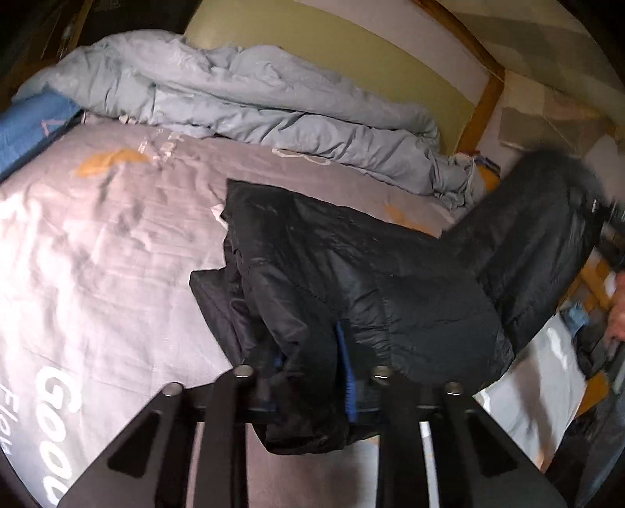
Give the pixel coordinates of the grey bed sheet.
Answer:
(97, 233)

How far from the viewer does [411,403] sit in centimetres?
6.1

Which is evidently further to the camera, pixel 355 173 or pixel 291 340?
pixel 355 173

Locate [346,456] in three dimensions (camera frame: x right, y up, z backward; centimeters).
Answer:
(2.5, -13.6, -12.9)

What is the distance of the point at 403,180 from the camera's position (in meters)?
0.677

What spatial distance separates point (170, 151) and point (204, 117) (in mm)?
143

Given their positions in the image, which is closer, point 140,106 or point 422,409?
point 422,409

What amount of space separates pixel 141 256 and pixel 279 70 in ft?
1.859

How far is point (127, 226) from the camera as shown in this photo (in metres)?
0.190

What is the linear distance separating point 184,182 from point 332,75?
0.560 m

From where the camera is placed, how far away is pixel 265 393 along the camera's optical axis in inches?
2.89

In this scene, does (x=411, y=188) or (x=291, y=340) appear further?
(x=411, y=188)

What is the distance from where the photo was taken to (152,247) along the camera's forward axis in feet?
0.619

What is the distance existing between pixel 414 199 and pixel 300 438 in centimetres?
69.8

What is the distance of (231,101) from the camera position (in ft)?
1.458

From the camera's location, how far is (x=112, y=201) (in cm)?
20.3

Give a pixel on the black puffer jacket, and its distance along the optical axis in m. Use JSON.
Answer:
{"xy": [350, 265], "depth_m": 0.159}

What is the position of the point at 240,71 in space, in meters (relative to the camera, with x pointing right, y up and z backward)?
(-0.179, 0.480, -0.438)

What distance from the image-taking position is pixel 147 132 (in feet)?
1.242
